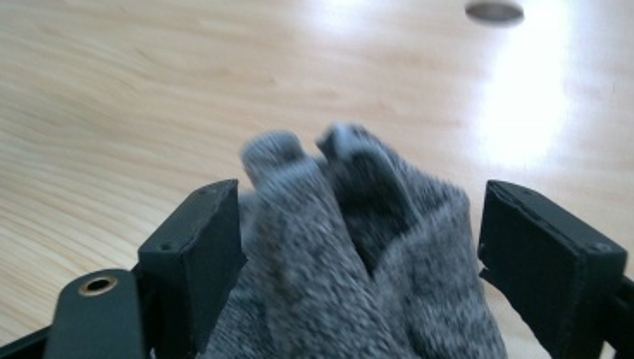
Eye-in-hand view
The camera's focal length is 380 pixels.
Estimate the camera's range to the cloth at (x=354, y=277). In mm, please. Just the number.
95
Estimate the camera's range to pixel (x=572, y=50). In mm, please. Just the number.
277
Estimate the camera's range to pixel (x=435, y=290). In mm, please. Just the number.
108
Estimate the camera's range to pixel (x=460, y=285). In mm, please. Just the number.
108
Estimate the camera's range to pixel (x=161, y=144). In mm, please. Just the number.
243
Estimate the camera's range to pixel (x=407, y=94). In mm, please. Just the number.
258
